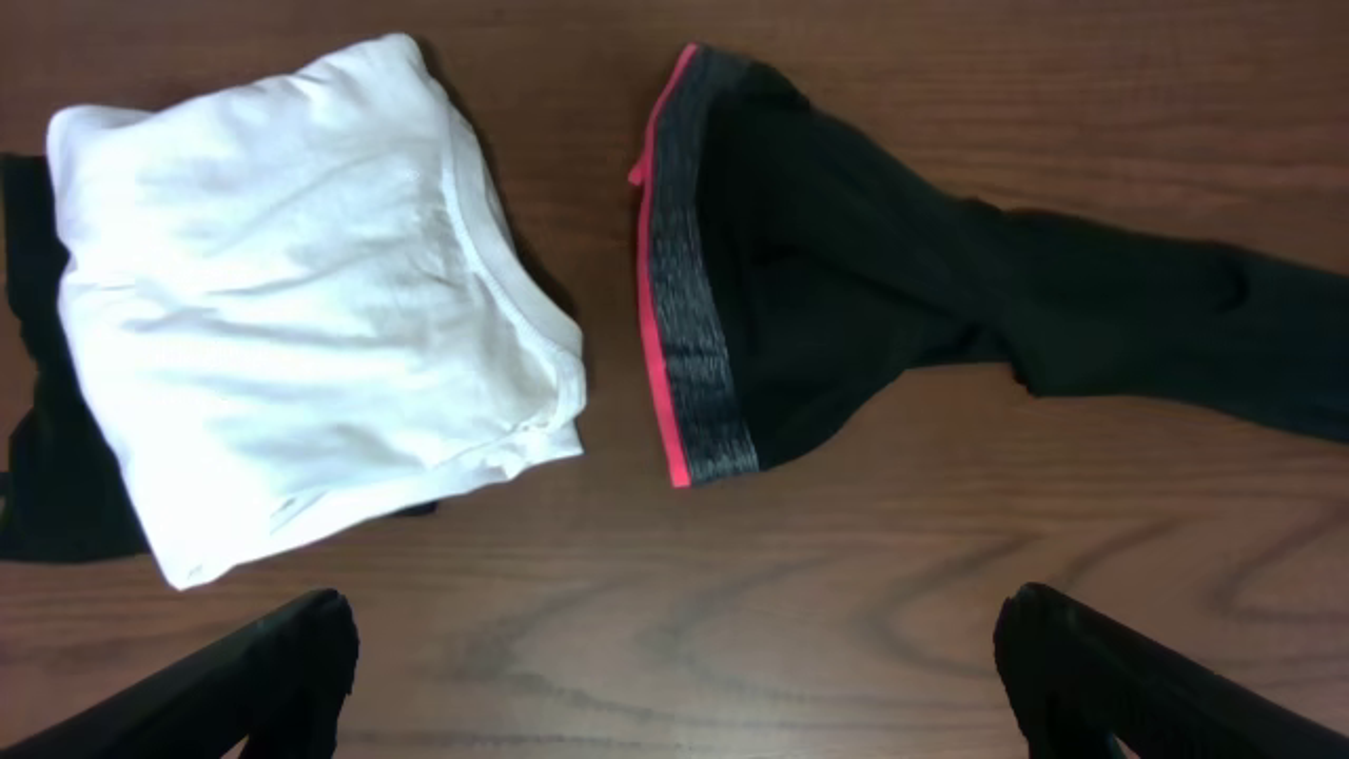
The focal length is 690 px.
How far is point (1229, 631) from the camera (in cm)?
37.1
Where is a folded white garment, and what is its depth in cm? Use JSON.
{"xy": [298, 317], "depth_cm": 30.1}
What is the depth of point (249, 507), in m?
0.275
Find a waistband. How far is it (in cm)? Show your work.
Location: (686, 317)
Opposite edges: (692, 45), (697, 483)
Apparent span = sqrt((697 - 692)^2 + (483 - 45)^2) = 438 px
Real span ≈ 25.3 cm
Depth = focal length * real span / apparent span = 690 * 25.3 / 438 = 39.9 cm
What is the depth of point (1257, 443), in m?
0.386
